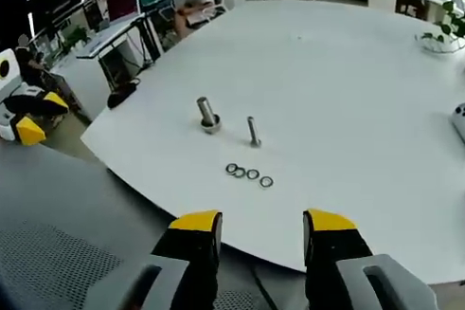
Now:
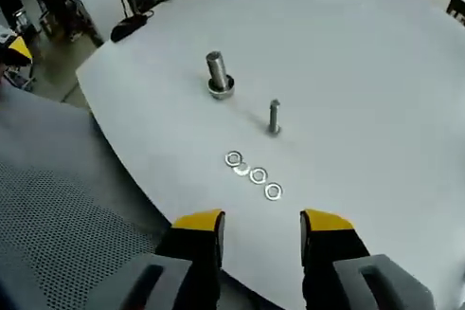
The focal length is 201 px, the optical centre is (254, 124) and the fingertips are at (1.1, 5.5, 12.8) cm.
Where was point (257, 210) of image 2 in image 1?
[255, 198]
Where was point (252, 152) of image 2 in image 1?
[244, 161]
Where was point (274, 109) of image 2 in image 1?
[251, 124]
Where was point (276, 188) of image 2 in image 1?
[268, 180]
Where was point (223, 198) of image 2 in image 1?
[229, 197]
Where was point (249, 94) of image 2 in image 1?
[233, 124]
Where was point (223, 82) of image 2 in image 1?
[211, 119]
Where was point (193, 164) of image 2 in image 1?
[201, 180]
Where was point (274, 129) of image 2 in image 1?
[256, 142]
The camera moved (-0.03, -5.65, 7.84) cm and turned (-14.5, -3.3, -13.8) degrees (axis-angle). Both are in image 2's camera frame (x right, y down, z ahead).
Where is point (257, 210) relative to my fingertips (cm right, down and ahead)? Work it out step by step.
In image 1: (255, 198)
Lens distortion: small
Without the rotation = (255, 198) rotated by (14.5, 3.3, 13.8) degrees = (255, 144)
Shift in y = 144 - 210 = -66 px
Pixels from centre = 144 - 124 = 20 px
Depth = (focal length * move down - pixels from centre * move ahead) / shift = (201 * (-5.65) - 20 * 7.84) / (-66) = (-1135.65 - 156.8) / (-66) = -1292.45 / (-66) = 19.6 cm
Right of the camera ≈ 0.3 cm
Down from the camera ≈ 9.1 cm
From the fingertips = (right, down, depth) - fingertips = (0.3, 9.1, 19.6) - (1.1, 5.5, 12.8) = (-0.8, 3.6, 6.8) cm
If I closed now, would that point be between the fingertips? no
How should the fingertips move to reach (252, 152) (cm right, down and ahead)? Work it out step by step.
In image 1: (244, 161)
Lens distortion: small
Without the rotation = (244, 161) rotated by (14.5, 3.3, 13.8) degrees = (253, 108)
Shift in y = 108 - 152 = -44 px
Pixels from centre = 108 - 124 = -16 px
Depth = (focal length * move down - pixels from centre * move ahead) / shift = (201 * (-5.65) - (-16) * 7.84) / (-44) = (-1135.65 - (-125.44)) / (-44) = -1010.21 / (-44) = 23.0 cm
Right of the camera = (x - centre x) * depth / focal length = (252 - 254) * 23.0 / 201 = -0.2 cm
Down from the camera = (y - centre y) * depth / focal length = (152 - 124) * 23.0 / 201 = 3.2 cm
From the fingertips = (right, down, depth) - fingertips = (-0.2, 3.2, 23.0) - (1.1, 5.5, 12.8) = (-1.3, -2.3, 10.2) cm
If I closed now, would that point be between the fingertips? no
